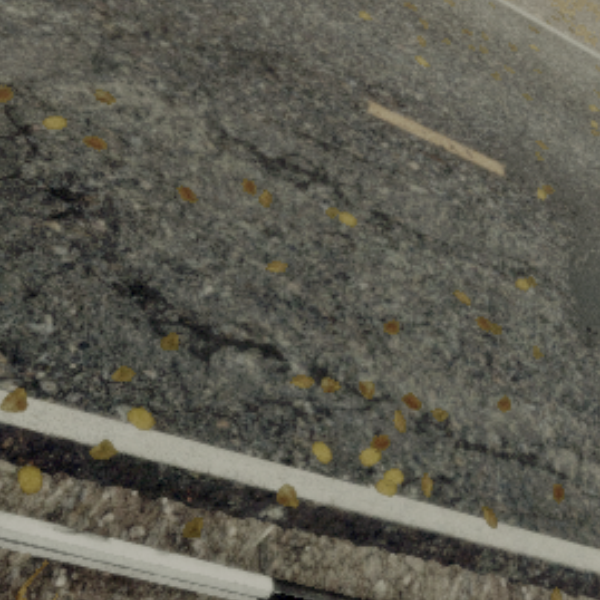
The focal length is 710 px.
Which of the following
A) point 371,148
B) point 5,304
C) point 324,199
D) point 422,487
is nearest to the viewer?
point 5,304

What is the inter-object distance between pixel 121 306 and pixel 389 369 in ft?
6.05

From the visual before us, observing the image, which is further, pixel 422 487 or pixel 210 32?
pixel 210 32

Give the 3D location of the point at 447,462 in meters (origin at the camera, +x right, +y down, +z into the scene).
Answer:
(1.06, 1.15, 4.95)

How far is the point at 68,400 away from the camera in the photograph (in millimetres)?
4336

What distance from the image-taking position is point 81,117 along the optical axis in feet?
17.5

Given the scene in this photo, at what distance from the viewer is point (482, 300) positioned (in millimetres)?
5832

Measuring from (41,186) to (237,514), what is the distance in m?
2.42

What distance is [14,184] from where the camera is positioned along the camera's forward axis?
488 cm

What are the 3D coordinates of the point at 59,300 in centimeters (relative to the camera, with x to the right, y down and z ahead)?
(-138, -1, 460)

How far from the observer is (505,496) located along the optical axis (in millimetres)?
4976

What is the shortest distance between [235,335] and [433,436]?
1.55 m

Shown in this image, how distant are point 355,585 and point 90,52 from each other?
13.9 ft

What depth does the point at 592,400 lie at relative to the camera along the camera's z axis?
571cm

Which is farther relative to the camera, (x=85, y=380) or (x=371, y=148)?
(x=371, y=148)

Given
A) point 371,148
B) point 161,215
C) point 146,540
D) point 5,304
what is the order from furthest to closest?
point 371,148 → point 161,215 → point 5,304 → point 146,540

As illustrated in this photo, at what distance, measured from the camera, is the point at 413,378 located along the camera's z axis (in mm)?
5194

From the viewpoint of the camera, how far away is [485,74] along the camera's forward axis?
775 cm

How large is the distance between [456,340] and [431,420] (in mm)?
761

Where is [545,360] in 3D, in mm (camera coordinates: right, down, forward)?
(2078, 509, 5745)

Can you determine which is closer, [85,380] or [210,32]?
[85,380]

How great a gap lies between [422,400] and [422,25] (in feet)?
15.4

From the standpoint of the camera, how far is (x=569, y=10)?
10.2m
